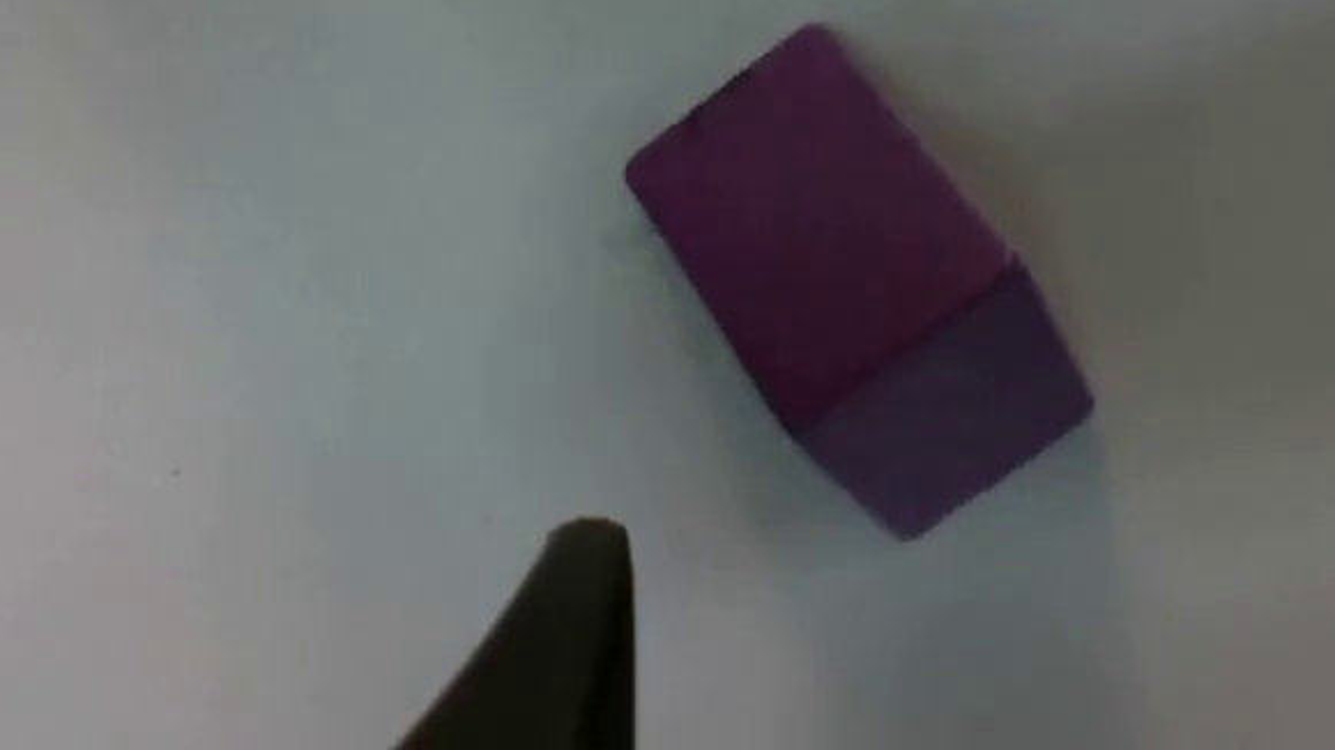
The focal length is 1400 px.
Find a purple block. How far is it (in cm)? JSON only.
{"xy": [841, 261], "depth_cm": 14.9}
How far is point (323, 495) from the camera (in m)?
0.175
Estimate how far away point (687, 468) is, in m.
0.177
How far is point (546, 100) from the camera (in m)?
0.168
